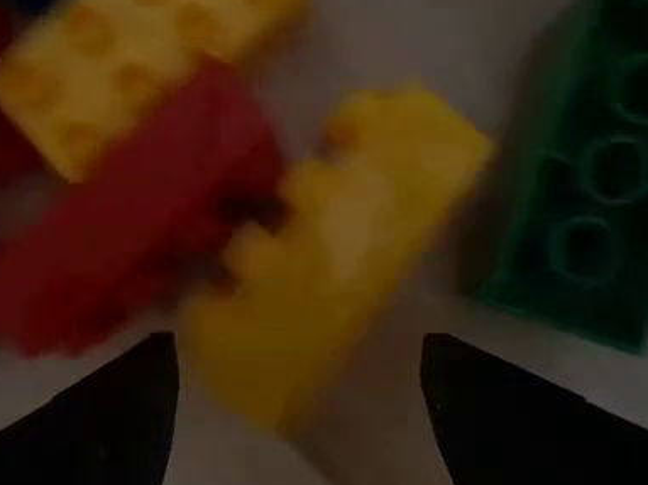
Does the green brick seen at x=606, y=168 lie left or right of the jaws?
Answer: right
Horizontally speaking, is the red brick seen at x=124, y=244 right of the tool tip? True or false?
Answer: false
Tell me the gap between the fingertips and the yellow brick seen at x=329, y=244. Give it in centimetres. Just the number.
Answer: 2.4
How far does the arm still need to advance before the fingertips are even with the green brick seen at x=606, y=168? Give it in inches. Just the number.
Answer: 0.5
